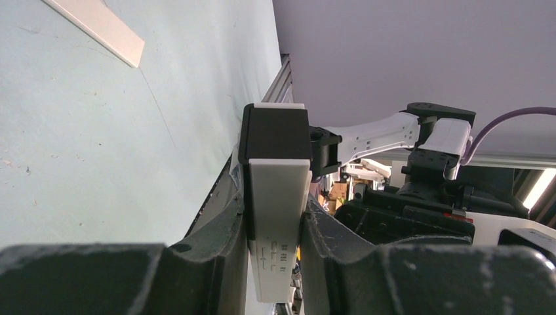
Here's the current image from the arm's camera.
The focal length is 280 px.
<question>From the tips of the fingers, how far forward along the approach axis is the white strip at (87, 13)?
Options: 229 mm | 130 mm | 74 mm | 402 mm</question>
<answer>130 mm</answer>
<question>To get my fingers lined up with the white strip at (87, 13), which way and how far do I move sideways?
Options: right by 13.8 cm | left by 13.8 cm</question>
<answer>left by 13.8 cm</answer>
